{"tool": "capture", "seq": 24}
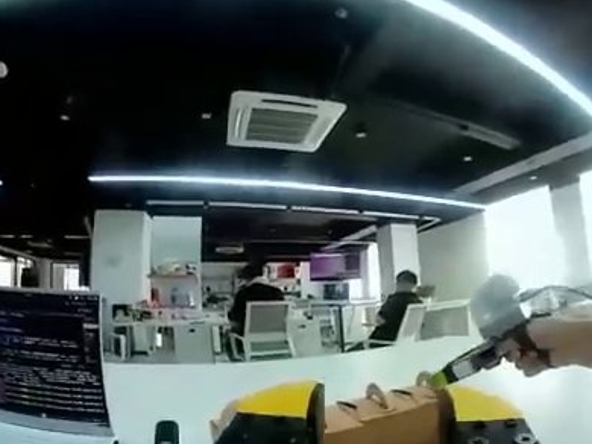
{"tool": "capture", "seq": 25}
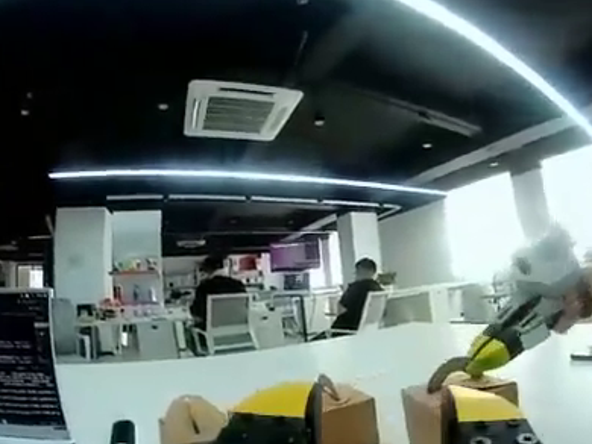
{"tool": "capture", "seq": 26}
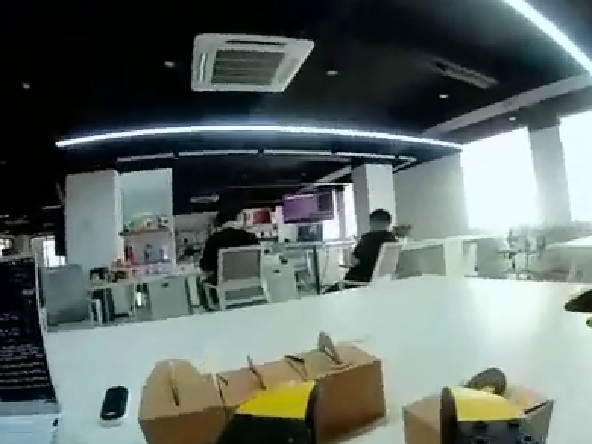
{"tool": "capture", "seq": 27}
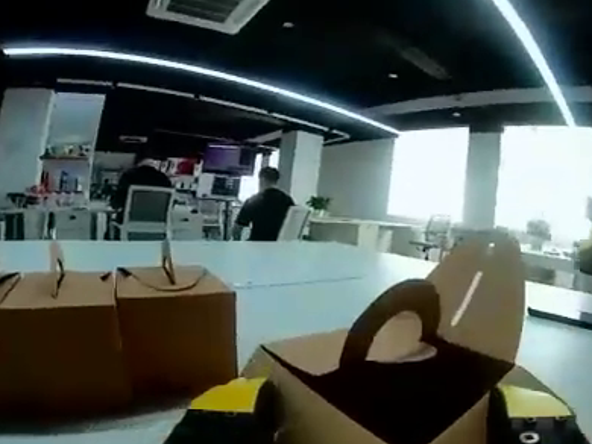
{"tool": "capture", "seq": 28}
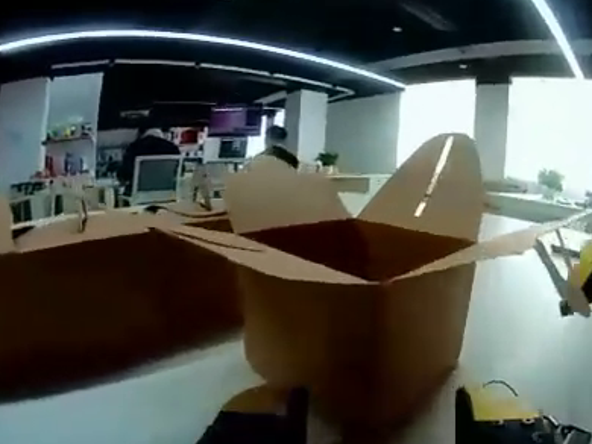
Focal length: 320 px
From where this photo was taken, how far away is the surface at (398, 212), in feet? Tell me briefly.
Somewhere near 0.7 ft.
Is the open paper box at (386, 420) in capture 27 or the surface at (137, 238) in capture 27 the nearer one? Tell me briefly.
The open paper box at (386, 420) in capture 27.
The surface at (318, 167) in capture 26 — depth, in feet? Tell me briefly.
It's 19.1 ft away.
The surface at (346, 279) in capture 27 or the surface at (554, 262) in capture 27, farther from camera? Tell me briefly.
Looks like the surface at (554, 262) in capture 27.
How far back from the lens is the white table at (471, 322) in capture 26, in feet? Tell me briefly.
It's about 2.1 ft away.
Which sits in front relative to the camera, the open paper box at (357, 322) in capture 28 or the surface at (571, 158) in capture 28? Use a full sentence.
The open paper box at (357, 322) in capture 28 is nearer the lens.
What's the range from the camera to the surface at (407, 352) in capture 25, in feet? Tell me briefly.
2.9 ft, roughly.
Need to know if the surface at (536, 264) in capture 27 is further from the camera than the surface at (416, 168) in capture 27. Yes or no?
no
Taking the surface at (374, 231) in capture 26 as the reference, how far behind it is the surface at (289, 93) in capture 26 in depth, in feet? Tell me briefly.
That's about 2.3 ft.
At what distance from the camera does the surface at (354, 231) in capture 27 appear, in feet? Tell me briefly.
About 14.3 ft.
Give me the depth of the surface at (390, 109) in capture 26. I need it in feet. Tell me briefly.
Estimated at 13.3 ft.
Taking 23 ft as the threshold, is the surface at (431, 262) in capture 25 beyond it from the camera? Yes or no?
no
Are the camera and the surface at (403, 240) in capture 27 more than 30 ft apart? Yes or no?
no
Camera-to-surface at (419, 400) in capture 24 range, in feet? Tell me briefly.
1.3 ft or so.
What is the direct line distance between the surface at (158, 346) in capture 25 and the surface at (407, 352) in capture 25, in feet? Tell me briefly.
Looks like 8.9 ft.
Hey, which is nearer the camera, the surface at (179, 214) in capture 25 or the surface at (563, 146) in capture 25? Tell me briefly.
It's the surface at (563, 146) in capture 25.
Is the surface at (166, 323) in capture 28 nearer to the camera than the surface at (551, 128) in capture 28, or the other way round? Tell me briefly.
The surface at (166, 323) in capture 28, it seems.
